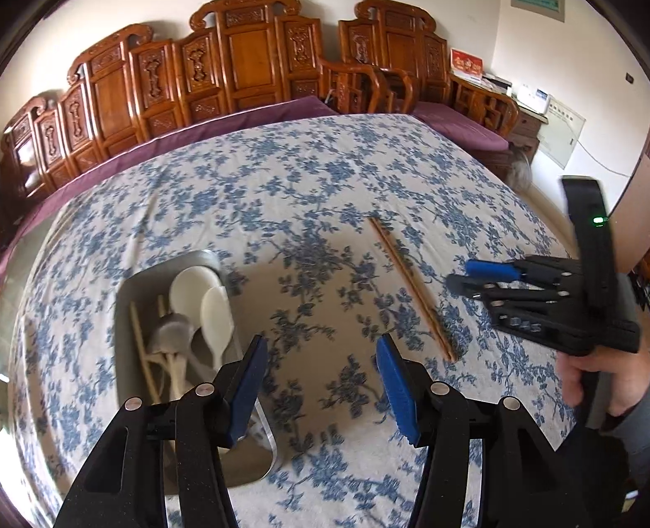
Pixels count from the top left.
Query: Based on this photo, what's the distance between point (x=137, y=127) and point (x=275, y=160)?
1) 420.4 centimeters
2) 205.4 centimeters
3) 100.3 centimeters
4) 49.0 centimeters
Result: 3
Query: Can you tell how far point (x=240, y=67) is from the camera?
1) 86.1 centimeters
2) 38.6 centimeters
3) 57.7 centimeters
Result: 1
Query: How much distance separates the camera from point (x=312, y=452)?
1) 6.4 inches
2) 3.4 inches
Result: 1
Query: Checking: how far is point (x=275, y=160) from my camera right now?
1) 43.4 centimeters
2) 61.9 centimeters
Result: 1
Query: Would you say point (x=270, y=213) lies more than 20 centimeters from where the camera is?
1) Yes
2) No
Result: 1
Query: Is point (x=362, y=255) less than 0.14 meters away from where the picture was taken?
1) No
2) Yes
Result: 1
